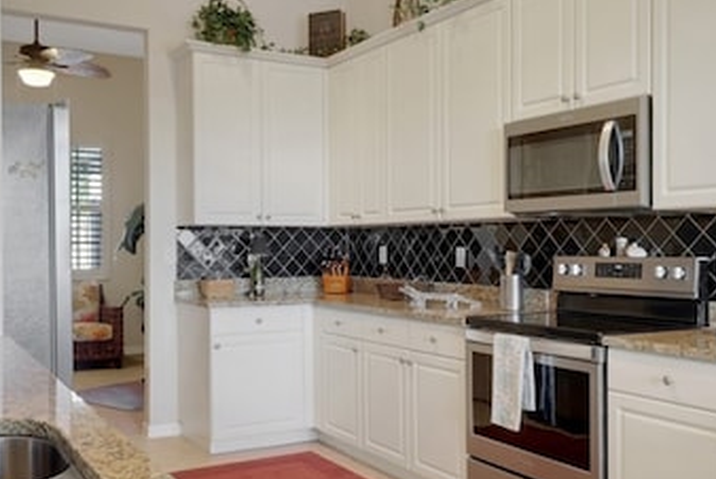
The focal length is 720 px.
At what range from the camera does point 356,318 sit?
13.6 feet

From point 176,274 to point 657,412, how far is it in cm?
321

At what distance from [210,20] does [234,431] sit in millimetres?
2619

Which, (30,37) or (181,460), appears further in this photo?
(30,37)

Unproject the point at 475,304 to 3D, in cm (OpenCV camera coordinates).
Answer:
(66, 37, 412)

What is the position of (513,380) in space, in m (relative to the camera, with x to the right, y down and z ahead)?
(0.63, 0.58, 2.94)

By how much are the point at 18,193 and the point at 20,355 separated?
234 cm

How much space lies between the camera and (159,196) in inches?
186

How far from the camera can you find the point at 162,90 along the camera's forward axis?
187 inches

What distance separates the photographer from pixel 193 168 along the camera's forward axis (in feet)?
15.0

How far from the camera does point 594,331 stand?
8.91ft

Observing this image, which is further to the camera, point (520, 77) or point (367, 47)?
point (367, 47)

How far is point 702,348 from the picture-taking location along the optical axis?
2.38 m

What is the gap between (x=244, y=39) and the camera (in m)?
4.66

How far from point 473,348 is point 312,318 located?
1.57 metres

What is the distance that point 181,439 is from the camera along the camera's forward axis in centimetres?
462

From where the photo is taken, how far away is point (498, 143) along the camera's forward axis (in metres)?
3.59

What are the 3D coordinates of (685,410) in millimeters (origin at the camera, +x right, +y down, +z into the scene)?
(1060, 558, 2372)

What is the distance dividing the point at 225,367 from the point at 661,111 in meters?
2.74

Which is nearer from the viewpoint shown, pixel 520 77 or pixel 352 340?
pixel 520 77

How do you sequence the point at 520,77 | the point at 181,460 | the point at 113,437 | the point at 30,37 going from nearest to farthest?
the point at 113,437
the point at 520,77
the point at 181,460
the point at 30,37

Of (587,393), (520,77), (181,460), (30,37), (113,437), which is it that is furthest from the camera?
(30,37)

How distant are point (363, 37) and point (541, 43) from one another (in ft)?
6.23
